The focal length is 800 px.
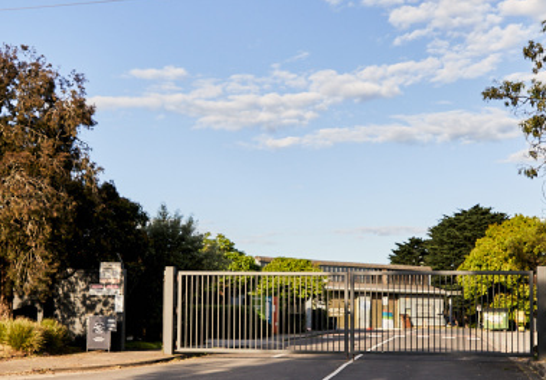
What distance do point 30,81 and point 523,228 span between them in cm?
4830

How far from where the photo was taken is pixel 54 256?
22510mm

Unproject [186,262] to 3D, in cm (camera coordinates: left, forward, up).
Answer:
(350, 3223, -297)

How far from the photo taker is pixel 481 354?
22.6m

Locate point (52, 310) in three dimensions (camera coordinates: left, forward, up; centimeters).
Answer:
(720, 2588, -394)

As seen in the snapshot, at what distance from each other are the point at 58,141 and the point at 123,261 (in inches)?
216

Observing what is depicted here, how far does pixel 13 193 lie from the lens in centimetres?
2126

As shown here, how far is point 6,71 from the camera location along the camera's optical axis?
23.6 meters

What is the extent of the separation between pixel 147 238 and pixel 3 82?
7.55m

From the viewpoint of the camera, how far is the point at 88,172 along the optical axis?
24342 millimetres

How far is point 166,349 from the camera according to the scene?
2340cm

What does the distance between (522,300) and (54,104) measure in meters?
16.3

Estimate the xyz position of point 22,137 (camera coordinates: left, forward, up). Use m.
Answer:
(7.19, 23.11, 1.48)

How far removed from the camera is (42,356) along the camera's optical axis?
21.9m

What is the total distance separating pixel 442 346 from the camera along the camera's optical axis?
3013 cm

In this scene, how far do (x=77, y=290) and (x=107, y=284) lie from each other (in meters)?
2.42

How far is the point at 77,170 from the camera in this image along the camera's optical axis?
80.8 ft
